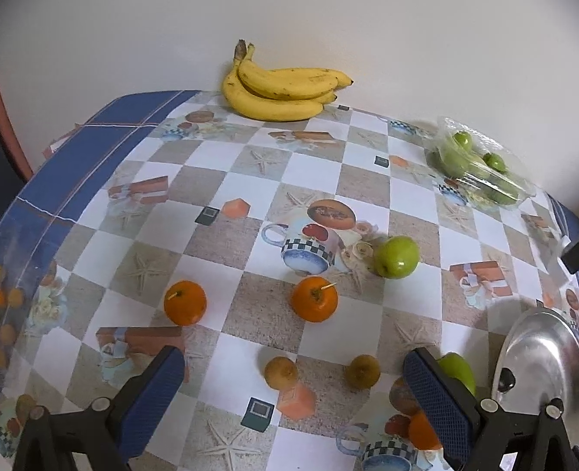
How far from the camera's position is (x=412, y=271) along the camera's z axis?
23.3 centimetres

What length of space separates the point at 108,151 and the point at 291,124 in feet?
1.020

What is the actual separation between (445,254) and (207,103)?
462mm

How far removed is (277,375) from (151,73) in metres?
0.643

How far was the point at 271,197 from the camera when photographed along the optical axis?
0.298 meters

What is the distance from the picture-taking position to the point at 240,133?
37.8 centimetres

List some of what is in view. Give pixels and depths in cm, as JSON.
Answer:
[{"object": "green apple", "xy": [396, 256], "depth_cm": 22.4}]

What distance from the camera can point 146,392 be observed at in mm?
69

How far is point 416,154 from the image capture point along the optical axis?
38.2 centimetres

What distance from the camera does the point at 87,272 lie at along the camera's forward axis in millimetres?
230

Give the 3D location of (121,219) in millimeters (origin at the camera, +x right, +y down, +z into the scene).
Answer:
(-200, -25, 273)

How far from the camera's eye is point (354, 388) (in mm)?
184

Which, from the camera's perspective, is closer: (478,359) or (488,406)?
(488,406)

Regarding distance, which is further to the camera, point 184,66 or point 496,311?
point 184,66

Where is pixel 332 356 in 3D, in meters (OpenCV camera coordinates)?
(0.035, 0.098, 0.199)

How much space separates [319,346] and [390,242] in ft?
0.370

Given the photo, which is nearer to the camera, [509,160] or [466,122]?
[509,160]

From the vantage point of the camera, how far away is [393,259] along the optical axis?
224 mm
